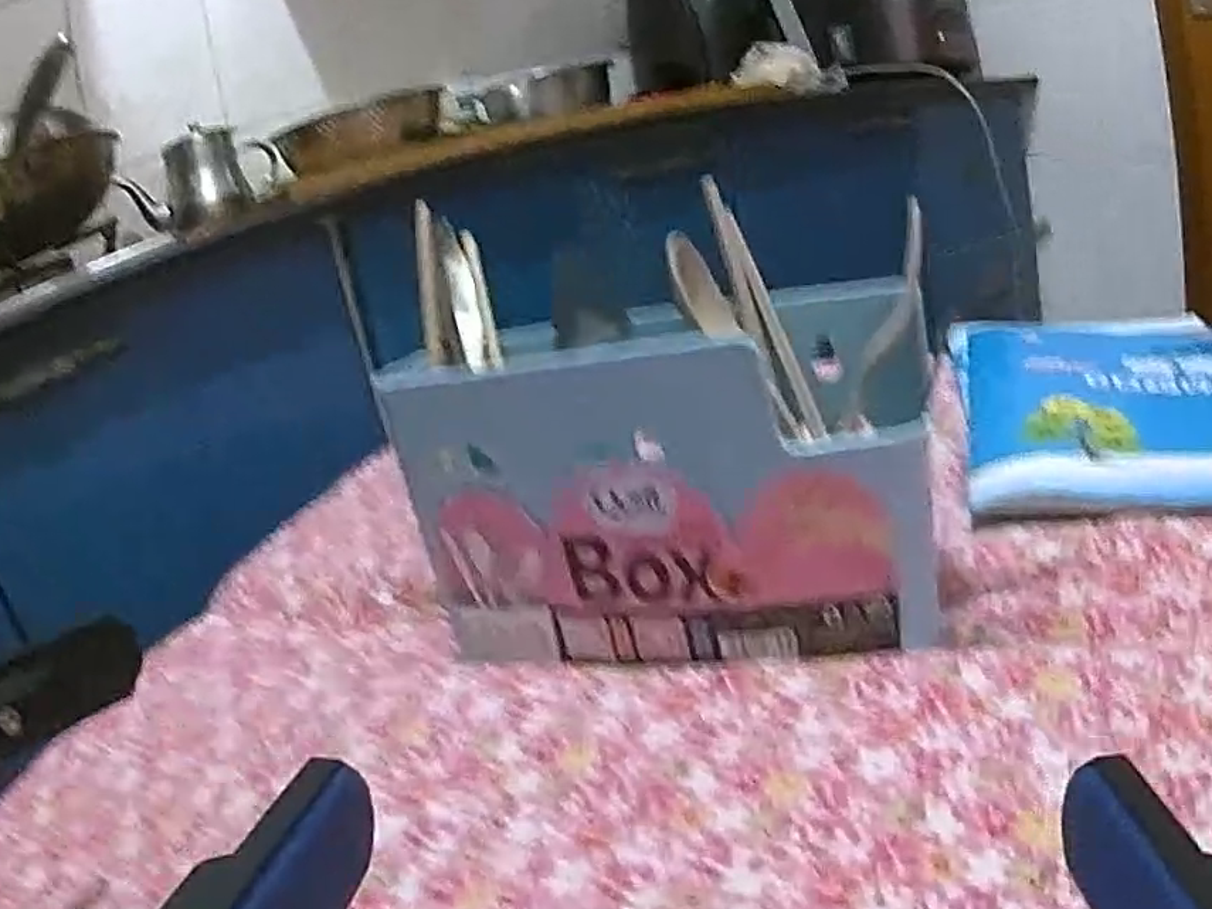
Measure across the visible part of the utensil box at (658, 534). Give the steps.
Real size ≈ 12.9 cm
Opposite edges: (650, 310), (663, 663)
Size in the image = √((663 − 650)² + (663 − 310)²) = 353 px
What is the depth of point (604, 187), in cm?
84.3
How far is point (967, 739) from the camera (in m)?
0.233
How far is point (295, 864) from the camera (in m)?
0.085
